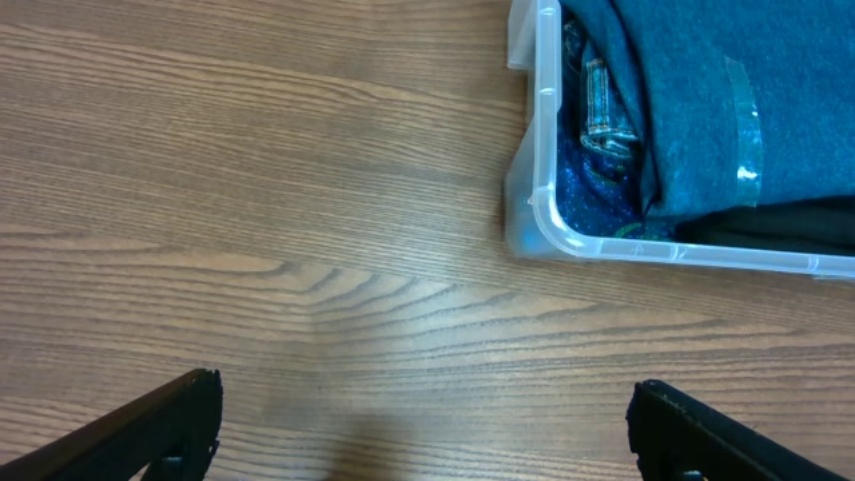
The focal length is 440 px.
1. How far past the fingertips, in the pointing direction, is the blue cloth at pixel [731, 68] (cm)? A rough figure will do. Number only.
20
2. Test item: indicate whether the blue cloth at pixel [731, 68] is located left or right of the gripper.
right
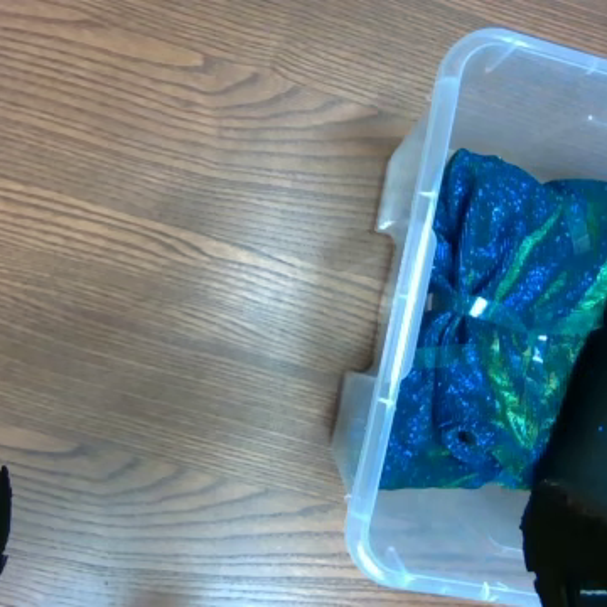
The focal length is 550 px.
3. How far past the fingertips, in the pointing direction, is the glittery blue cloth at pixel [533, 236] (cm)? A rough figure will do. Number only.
24
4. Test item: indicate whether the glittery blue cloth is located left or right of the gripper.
right
